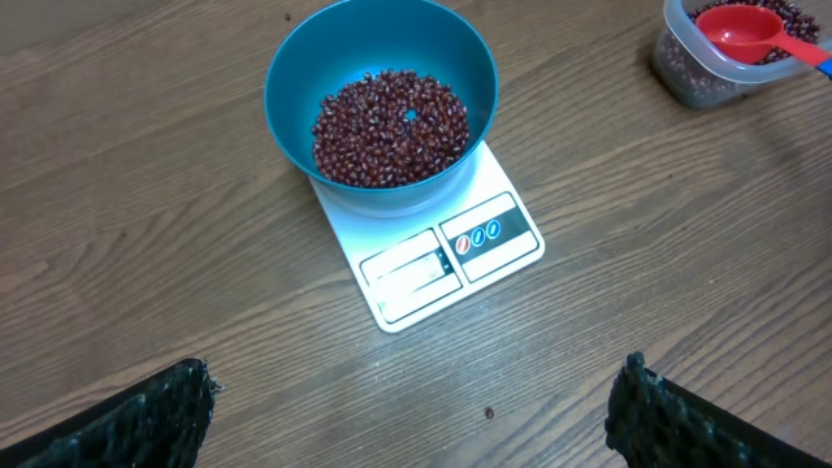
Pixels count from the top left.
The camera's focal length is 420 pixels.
Query: In the wrist-mounted camera's picture, how far above or below the tool's aim does the blue bowl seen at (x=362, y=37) appear? Tell me briefly.
Result: Around 6.6 cm up, I think.
Query: Tell me whether the jaws would still fall short of the blue bowl once pushed 77 cm along their axis.
Result: No.
Query: What is the separation between the fingertips and the white scale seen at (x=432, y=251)? Tell me briefly.
Result: It's 25.3 cm.
Query: I need to center on the blue bowl. Shift left or right? Tell me briefly.
Result: The answer is left.
